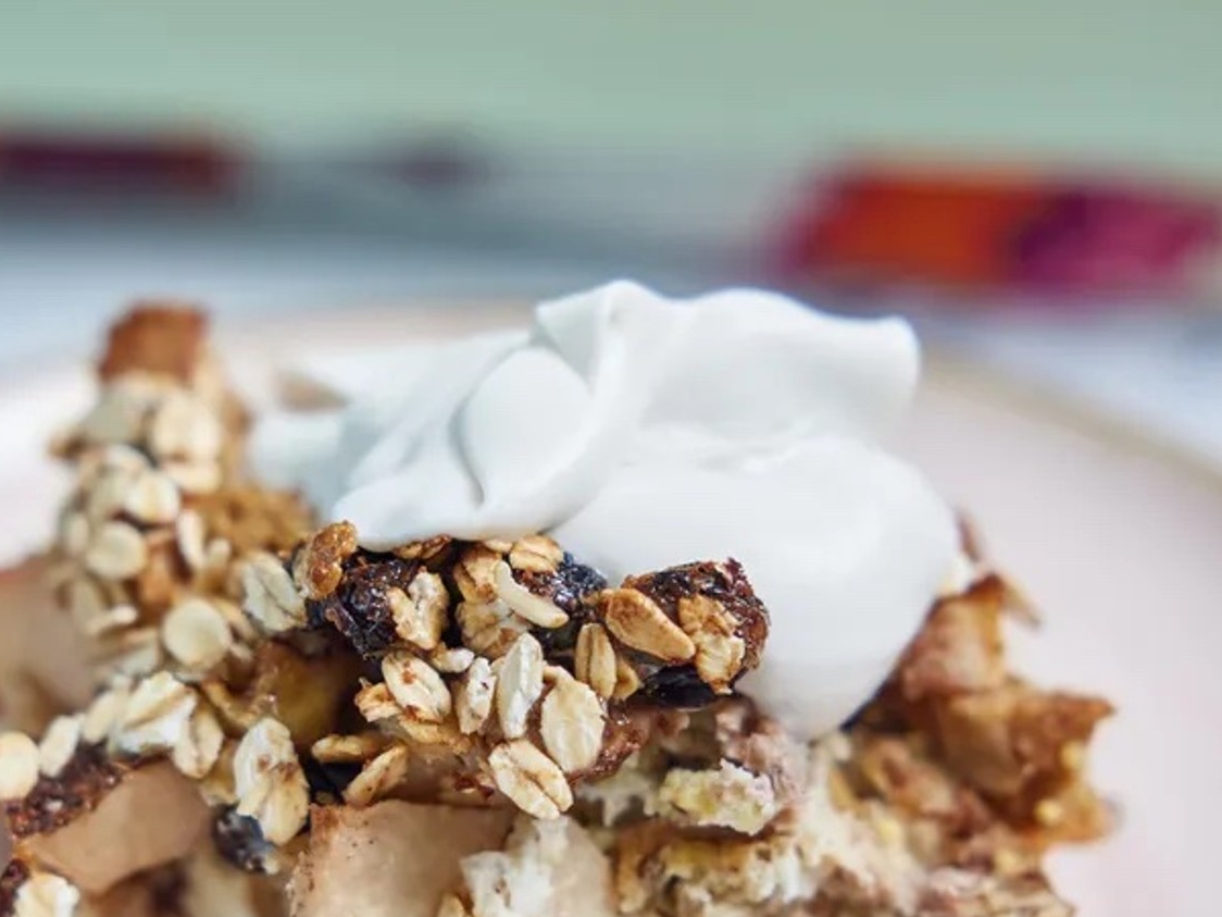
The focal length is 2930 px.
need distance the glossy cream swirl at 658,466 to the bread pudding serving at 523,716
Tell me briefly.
approx 3.1 cm
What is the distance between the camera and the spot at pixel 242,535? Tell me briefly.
26.7 cm.
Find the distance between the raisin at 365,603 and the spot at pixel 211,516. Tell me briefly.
Approximately 3.3 cm.
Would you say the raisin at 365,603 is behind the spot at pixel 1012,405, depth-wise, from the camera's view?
No
